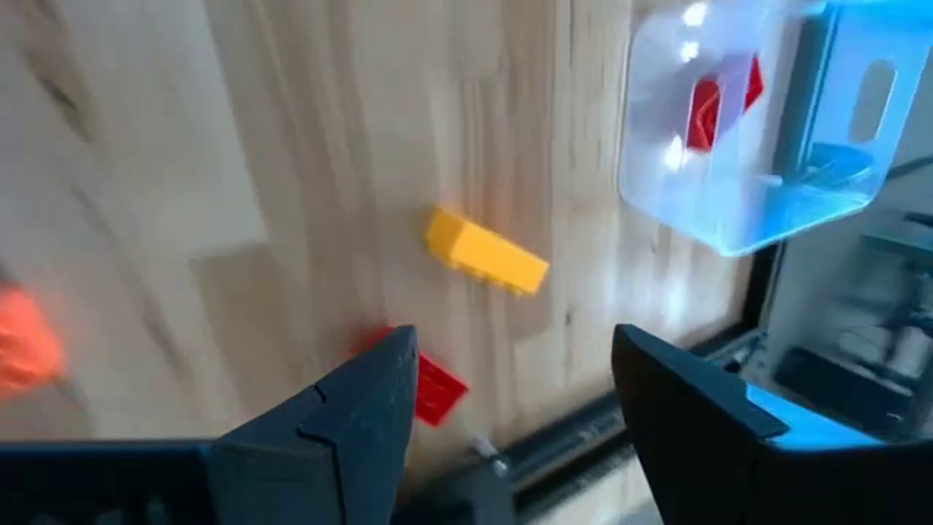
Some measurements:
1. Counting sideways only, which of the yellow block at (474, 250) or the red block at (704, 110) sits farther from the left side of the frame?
the red block
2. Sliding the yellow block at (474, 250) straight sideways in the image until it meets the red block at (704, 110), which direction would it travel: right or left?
right
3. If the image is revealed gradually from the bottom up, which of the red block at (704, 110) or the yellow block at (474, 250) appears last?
the red block
